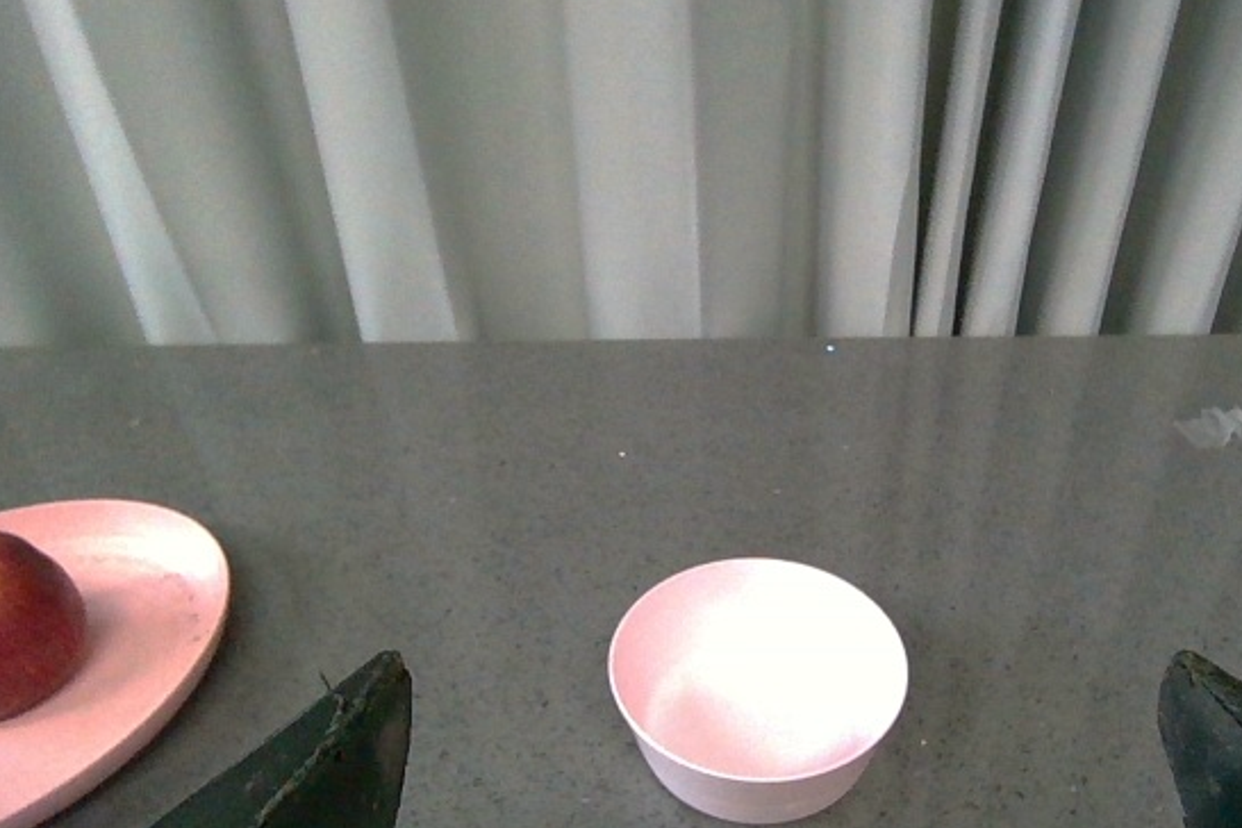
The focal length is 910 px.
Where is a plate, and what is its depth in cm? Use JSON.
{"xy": [119, 626], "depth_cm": 43.3}
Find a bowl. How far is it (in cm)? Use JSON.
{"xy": [756, 690], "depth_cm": 40.6}
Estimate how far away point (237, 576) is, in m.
0.474
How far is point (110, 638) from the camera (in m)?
0.427
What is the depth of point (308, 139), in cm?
65.3
